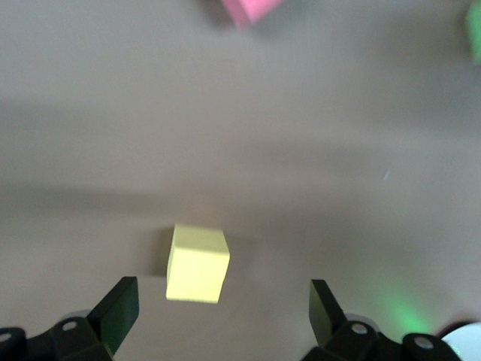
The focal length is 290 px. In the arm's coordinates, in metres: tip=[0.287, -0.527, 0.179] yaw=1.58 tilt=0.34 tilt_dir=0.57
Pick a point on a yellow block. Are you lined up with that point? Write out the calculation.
Yellow block: at (196, 264)
Spot straight below the gripper: (203, 179)
Offset right in the image ≈ -0.016 m
Offset up in the image ≈ -0.072 m
Image right, in the arm's axes = (cos(yaw), sin(yaw)) = (cos(1.58), sin(1.58)) = (-0.009, 1.000)
Image up, in the arm's axes = (-sin(yaw), cos(yaw)) = (-1.000, -0.009)
Move = offset right × image right + offset up × image up = -0.016 × (-0.009, 1.000) + (-0.072) × (-1.000, -0.009) = (0.072, -0.015) m
Target = tip + move = (0.287, -0.527) + (0.072, -0.015) = (0.359, -0.542) m
Distance to move = √(0.072² + (-0.015)²) = 0.074 m
Lined up (within 0.02 m)? 0.074 ≥ 0.02, so no
